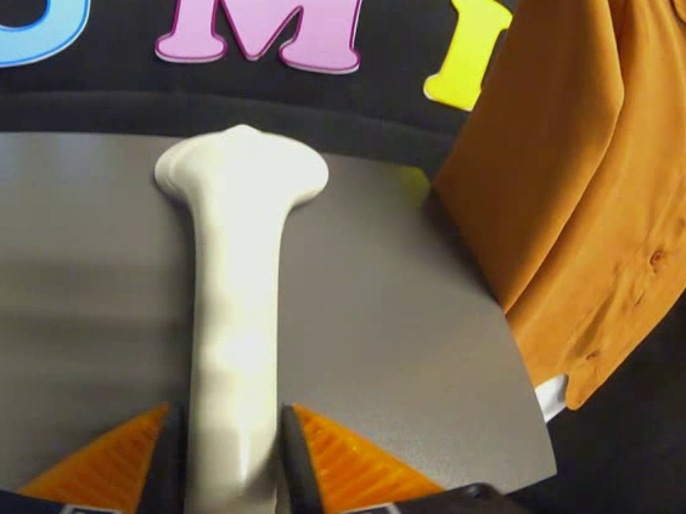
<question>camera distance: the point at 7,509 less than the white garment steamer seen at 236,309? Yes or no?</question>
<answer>Yes</answer>
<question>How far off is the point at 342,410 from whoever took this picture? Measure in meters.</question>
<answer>Approx. 0.175 m</answer>
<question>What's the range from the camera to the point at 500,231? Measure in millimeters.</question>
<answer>Approx. 264 mm</answer>
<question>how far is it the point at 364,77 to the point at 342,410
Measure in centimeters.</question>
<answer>Approx. 67.9 cm</answer>
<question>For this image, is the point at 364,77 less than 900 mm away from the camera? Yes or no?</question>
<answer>Yes</answer>
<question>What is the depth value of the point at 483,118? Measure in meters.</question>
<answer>Approx. 0.266 m</answer>
